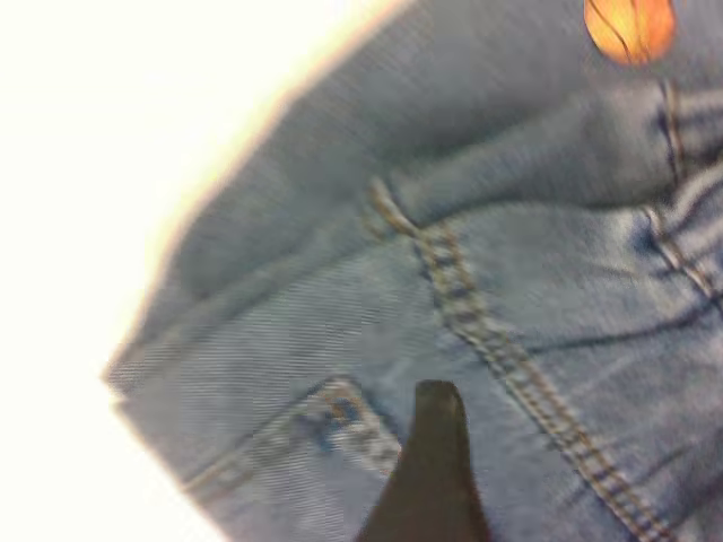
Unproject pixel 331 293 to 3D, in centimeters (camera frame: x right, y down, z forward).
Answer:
(-1.5, 0.5, 27.3)

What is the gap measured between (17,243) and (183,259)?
6.7 centimetres

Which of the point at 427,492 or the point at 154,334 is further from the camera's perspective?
the point at 154,334

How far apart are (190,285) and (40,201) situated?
0.226 ft

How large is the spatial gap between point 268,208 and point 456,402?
0.598ft

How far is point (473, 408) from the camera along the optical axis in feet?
0.881

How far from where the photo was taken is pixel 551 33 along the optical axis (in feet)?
0.893

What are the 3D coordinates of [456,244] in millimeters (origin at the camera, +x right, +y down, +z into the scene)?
(34, -14, 269)

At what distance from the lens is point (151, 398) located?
0.273 metres

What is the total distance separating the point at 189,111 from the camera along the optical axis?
0.915ft

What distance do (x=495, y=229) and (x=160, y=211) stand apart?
134 mm

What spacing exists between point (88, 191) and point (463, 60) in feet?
0.522

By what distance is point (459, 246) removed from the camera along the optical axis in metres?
0.269

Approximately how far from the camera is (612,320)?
26.9 cm

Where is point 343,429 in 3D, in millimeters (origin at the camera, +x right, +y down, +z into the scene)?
(-10, 59, 270)

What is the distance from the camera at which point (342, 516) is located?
270mm

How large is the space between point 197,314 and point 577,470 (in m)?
0.161

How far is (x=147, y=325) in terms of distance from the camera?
0.283m

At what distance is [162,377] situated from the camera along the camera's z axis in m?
0.274
